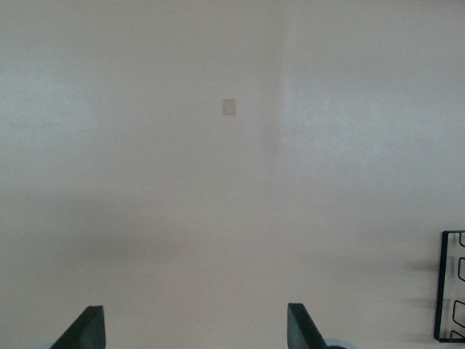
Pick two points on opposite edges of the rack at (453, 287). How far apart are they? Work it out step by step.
Real size: about 22.6 cm
Edges: (452, 230), (452, 342)
Size in the image = 342 - 230 = 112 px
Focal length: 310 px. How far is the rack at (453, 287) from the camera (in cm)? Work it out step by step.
Depth = focal length * real size / size in the image = 310 * 22.6 / 112 = 62.6 cm
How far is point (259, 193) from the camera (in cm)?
58.5
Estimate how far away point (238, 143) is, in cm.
57.4
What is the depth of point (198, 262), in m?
0.599
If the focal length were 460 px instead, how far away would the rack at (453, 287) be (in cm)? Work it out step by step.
Depth = focal length * real size / size in the image = 460 * 22.6 / 112 = 92.8 cm
